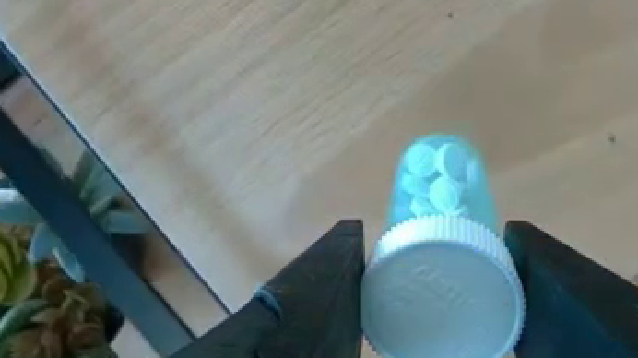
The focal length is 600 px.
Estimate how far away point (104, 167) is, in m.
0.175
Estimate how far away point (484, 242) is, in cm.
8.9
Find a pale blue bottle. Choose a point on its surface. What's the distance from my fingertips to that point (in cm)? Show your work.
Where the fingertips would meet: pixel (444, 251), depth ≈ 11.0 cm
Pale blue bottle: pixel (437, 253), depth ≈ 8.8 cm
Ahead = object depth − fingertip depth = 8.8 − 11.0 = -2.2 cm
Right of the fingertips ≈ -0.3 cm
Down from the fingertips ≈ -0.3 cm
Total distance = √(ahead² + right² + down²) = √((-2.2)² + (-0.3)² + (-0.3)²) = 2.2 cm
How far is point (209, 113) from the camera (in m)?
0.169
